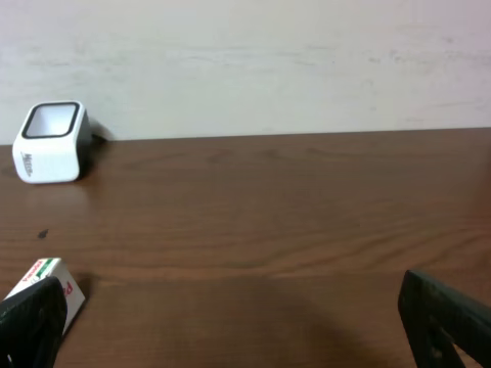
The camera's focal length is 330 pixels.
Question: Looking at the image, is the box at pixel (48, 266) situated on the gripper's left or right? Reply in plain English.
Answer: Relative to the end effector, the box at pixel (48, 266) falls on the left.

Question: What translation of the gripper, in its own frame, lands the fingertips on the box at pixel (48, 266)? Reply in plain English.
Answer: In the end effector's frame, the offset from the fingertips to the box at pixel (48, 266) is 144 mm to the left, 100 mm down and 141 mm forward.

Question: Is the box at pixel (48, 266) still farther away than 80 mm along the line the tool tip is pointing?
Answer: yes

